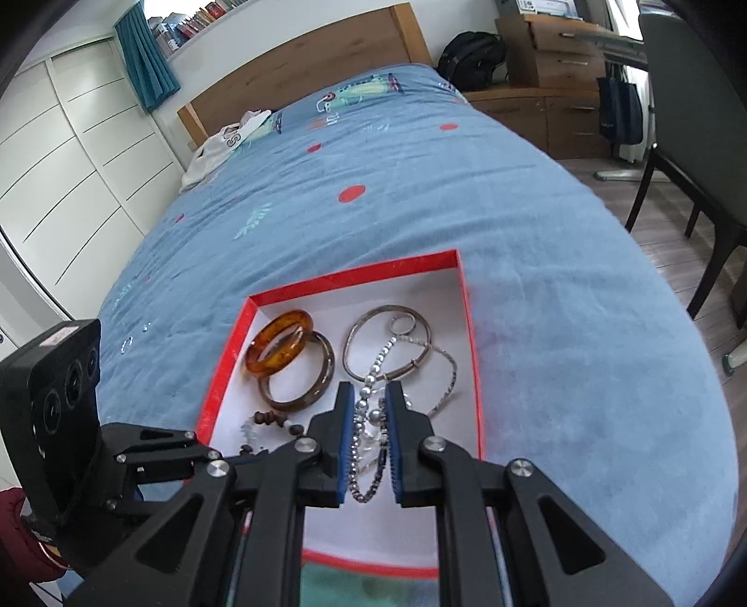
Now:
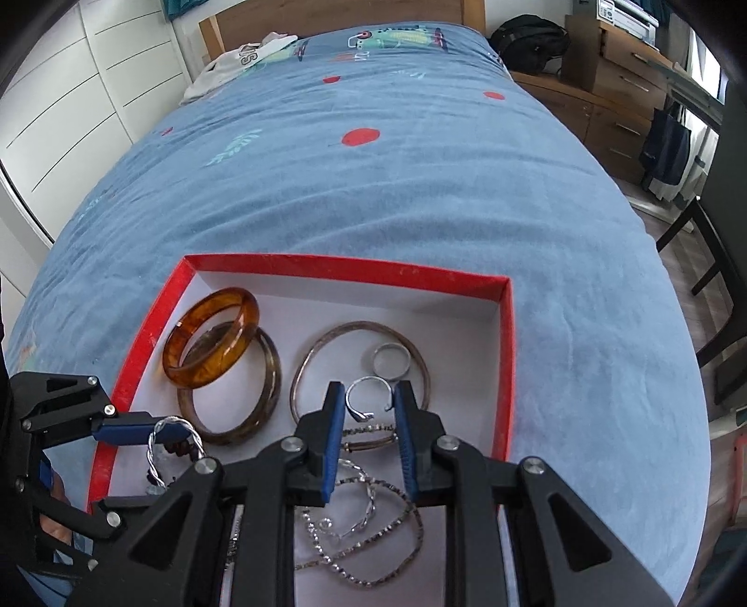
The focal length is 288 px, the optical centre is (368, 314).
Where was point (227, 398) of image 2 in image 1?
[298, 377]
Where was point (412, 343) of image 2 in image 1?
[413, 310]
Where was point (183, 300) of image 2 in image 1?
[252, 327]
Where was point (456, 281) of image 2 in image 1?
[427, 262]
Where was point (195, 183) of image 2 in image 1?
[230, 253]
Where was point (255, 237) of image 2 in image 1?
[295, 278]
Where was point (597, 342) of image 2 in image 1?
[542, 276]
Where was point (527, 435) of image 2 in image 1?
[502, 341]
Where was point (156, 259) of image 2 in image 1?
[217, 311]
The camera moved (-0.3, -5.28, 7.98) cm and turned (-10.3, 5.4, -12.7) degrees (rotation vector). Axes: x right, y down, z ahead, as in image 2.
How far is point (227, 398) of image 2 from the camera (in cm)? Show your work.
Same point in image 1: (298, 377)
Lens distortion: too large to triangulate
Depth ≈ 14.4 cm
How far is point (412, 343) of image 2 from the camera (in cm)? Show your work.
Same point in image 1: (413, 310)
Lens distortion: small
Without the rotation = (413, 310) rotated by (10.3, -5.4, 12.7) degrees = (392, 265)
Shift in y = 265 - 343 = -78 px
Pixels from centre = 265 - 314 = -49 px
Depth = (focal length * move down - pixels from centre * move ahead) / shift = (288 * (-5.28) - (-49) * 7.98) / (-78) = (-1520.64 - (-391.02)) / (-78) = -1129.62 / (-78) = 14.5 cm
